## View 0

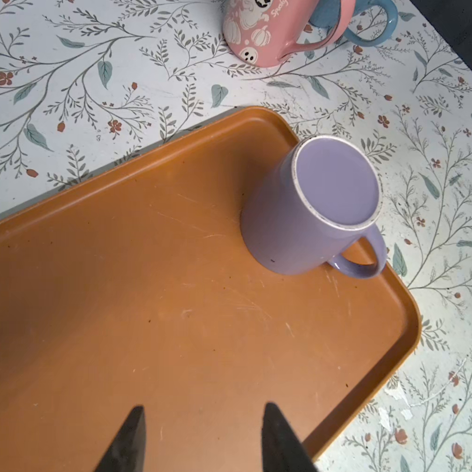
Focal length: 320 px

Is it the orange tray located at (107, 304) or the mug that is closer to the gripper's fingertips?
the orange tray
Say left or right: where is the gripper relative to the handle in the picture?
left
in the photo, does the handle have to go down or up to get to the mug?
up
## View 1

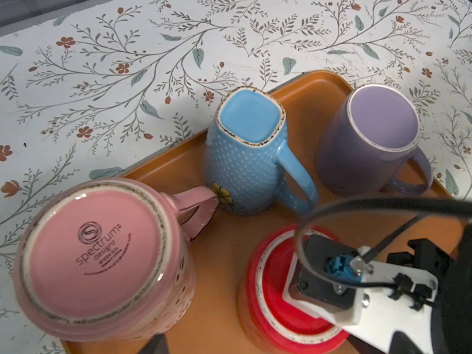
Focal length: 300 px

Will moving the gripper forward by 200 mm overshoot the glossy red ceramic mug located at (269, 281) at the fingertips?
yep
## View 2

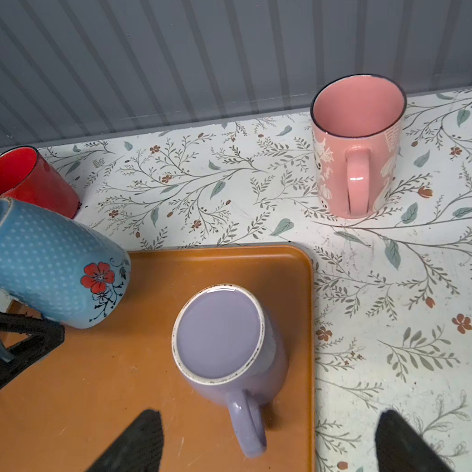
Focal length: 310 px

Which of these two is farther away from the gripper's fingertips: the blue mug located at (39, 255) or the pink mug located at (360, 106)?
the pink mug
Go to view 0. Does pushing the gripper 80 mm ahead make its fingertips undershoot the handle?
yep
